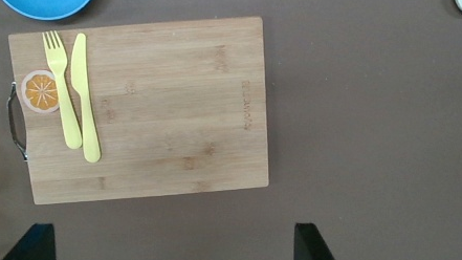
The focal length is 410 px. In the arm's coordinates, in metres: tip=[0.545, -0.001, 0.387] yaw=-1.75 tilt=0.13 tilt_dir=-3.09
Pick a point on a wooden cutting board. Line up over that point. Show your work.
Wooden cutting board: at (178, 87)
Spot straight below the gripper: (184, 66)
Gap right in the picture ≈ -0.009 m
Gap up in the picture ≈ -0.027 m
Picture right, in the arm's axes = (cos(yaw), sin(yaw)) = (cos(-1.75), sin(-1.75)) = (-0.178, -0.984)
Picture up, in the arm's axes = (-sin(yaw), cos(yaw)) = (0.984, -0.178)
Move = gap right × picture right + gap up × picture up = -0.009 × (-0.178, -0.984) + (-0.027) × (0.984, -0.178) = (-0.025, 0.014) m
Goal = tip + move = (0.545, -0.001) + (-0.025, 0.014) = (0.520, 0.013) m
Distance to move = √((-0.025)² + 0.014²) = 0.029 m
Lined up before moving (within 0.02 m)? 0.029 ≥ 0.02, so no
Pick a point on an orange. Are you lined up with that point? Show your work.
Orange: at (38, 87)
Spot straight below the gripper: (184, 66)
Gap right in the picture ≈ -0.192 m
Gap up in the picture ≈ -0.022 m
Picture right, in the arm's axes = (cos(yaw), sin(yaw)) = (cos(-1.75), sin(-1.75)) = (-0.178, -0.984)
Picture up, in the arm's axes = (-sin(yaw), cos(yaw)) = (0.984, -0.178)
Move = gap right × picture right + gap up × picture up = -0.192 × (-0.178, -0.984) + (-0.022) × (0.984, -0.178) = (0.013, 0.193) m
Goal = tip + move = (0.545, -0.001) + (0.013, 0.193) = (0.558, 0.192) m
Distance to move = √(0.013² + 0.193²) = 0.193 m
Lined up (within 0.02 m)? 0.193 ≥ 0.02, so no
